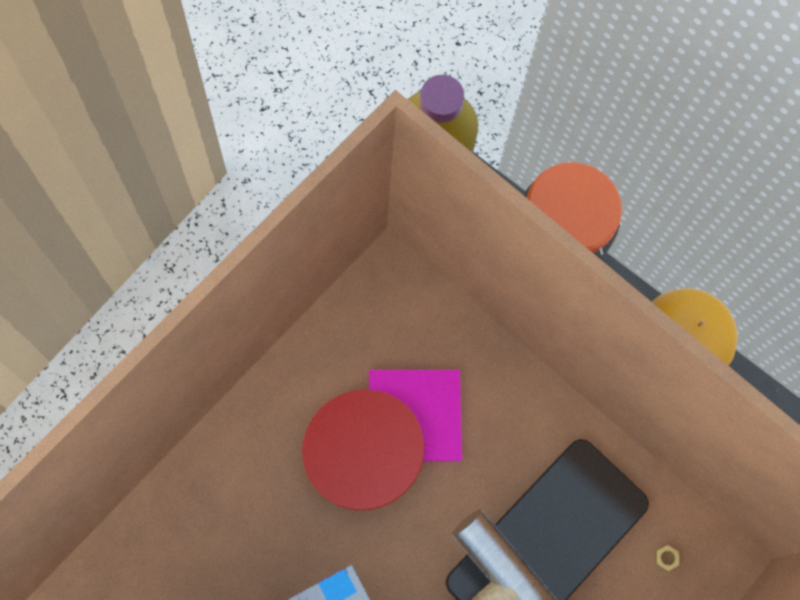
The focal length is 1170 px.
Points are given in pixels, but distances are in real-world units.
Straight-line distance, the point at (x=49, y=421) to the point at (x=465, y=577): 82 cm.
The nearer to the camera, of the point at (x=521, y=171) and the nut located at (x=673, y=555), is the nut located at (x=673, y=555).
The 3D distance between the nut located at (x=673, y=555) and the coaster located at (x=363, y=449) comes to 24 cm.
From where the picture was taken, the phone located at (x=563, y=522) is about 86 cm away.
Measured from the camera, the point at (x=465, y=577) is 84 cm away.
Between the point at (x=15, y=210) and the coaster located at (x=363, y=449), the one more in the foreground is the coaster located at (x=363, y=449).
